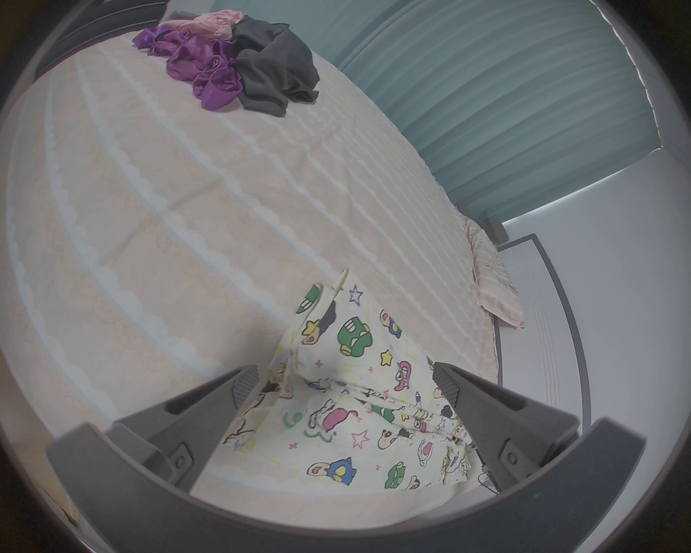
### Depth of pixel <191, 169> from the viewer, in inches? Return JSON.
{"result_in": 5.8}

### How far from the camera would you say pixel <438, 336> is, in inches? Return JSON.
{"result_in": 14.5}

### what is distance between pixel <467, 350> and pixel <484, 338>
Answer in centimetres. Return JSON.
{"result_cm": 26.7}

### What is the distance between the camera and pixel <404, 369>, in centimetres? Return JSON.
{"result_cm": 25.3}

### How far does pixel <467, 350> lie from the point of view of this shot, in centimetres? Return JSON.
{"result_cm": 47.4}

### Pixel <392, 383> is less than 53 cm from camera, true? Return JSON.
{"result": true}

